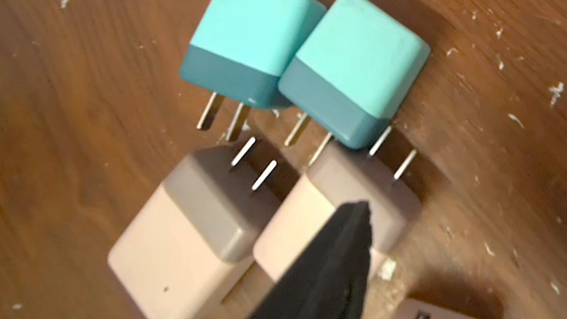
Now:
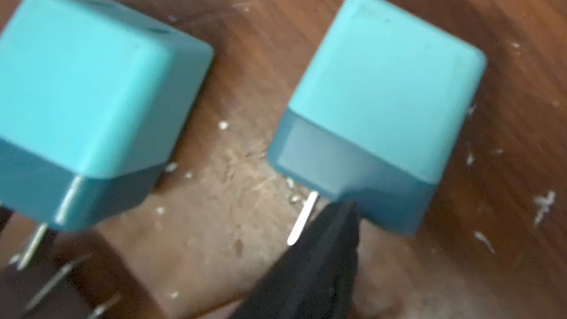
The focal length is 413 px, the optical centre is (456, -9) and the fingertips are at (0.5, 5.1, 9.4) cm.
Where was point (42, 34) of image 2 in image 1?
out of view
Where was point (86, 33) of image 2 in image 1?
out of view
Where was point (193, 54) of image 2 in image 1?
[316, 5]
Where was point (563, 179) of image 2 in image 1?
out of view
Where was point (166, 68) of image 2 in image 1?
[306, 9]
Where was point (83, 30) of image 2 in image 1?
out of view
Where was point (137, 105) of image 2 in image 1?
[291, 32]
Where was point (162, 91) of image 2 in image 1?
[303, 24]
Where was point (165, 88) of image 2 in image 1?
[304, 22]
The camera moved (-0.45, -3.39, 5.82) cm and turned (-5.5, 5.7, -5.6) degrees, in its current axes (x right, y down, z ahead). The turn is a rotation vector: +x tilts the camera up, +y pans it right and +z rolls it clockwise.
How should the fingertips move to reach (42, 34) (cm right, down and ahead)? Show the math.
Same point in image 1: out of view, so can't triangulate
Depth ≈ 9.9 cm
Right of the camera = (x - centre x) * depth / focal length = (42 - 456) * 9.9 / 413 = -9.9 cm
Down from the camera = (y - centre y) * depth / focal length = (34 - (-9)) * 9.9 / 413 = 1.0 cm
Offset = (right, down, depth) - fingertips = (-9.9, 1.0, 9.9) - (0.5, 5.1, 9.4) = (-10.4, -4.1, 0.5) cm
Between the fingers? no
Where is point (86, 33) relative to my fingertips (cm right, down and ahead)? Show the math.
Same point in image 1: out of view, so can't triangulate
Depth ≈ 10.0 cm
Right of the camera = (x - centre x) * depth / focal length = (86 - 456) * 10.0 / 413 = -9.0 cm
Down from the camera = (y - centre y) * depth / focal length = (33 - (-9)) * 10.0 / 413 = 1.0 cm
Offset = (right, down, depth) - fingertips = (-9.0, 1.0, 10.0) - (0.5, 5.1, 9.4) = (-9.5, -4.1, 0.6) cm
Between the fingers? no
